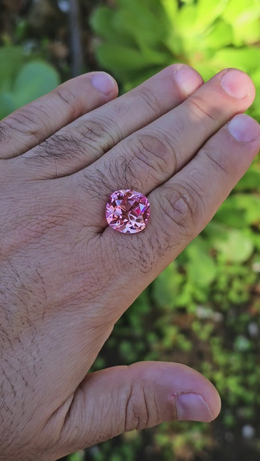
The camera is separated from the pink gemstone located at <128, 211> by 20.8 cm.
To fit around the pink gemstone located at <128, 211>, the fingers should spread 1.6 cm.
